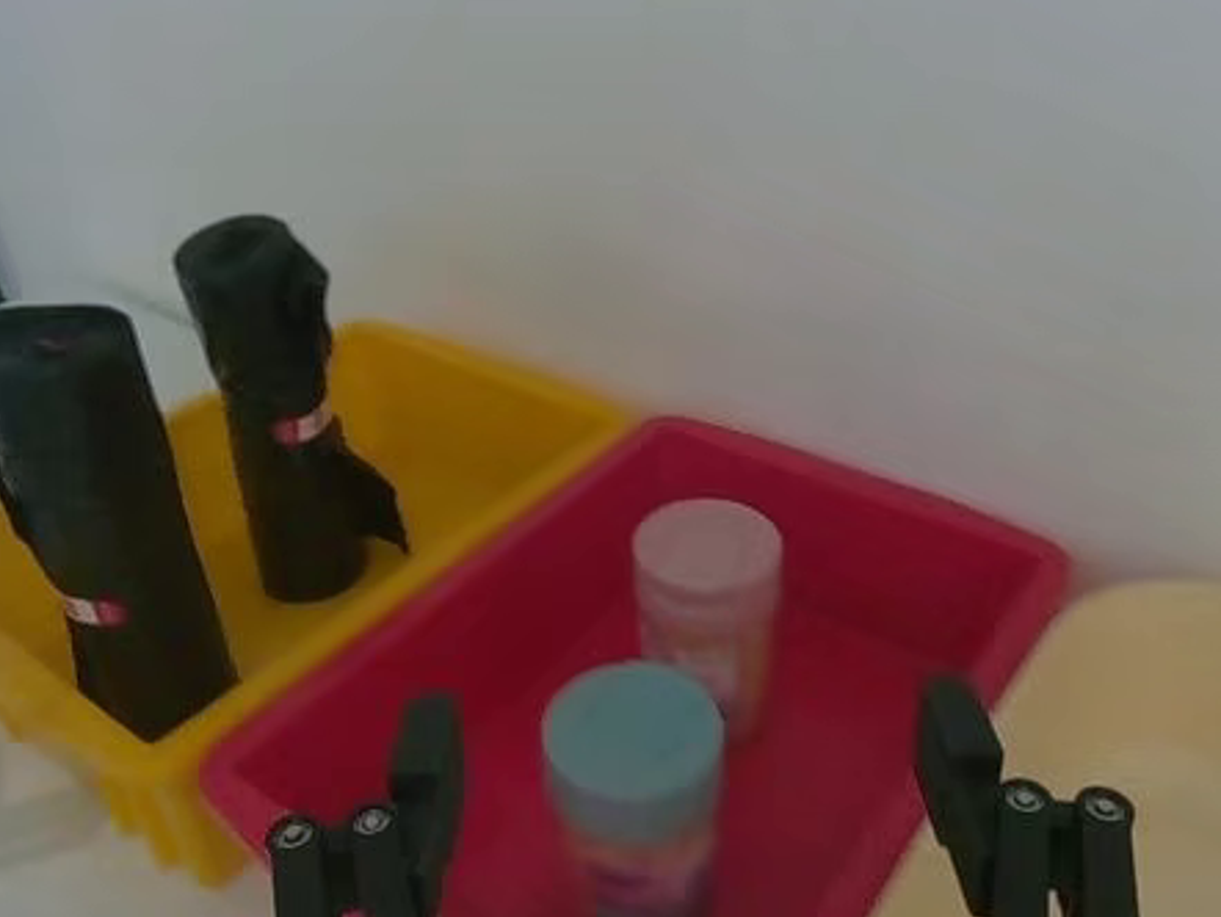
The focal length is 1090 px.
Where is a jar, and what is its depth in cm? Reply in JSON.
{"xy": [631, 733], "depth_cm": 29.4}
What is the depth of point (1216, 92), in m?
0.30
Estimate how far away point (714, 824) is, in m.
0.30
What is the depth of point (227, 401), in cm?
41.4
